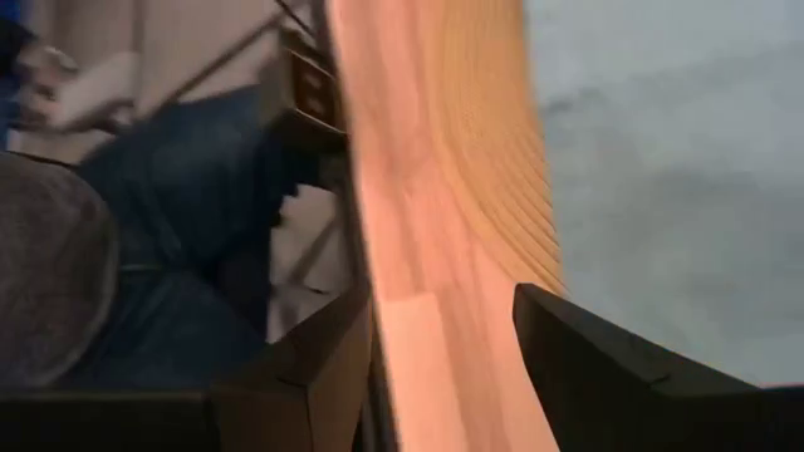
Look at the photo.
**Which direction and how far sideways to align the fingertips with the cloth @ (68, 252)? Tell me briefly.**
Should be 31.0 cm left.

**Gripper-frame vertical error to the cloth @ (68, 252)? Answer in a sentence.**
It's 8.9 cm down.

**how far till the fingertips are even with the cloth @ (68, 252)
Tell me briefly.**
23.1 cm ahead.

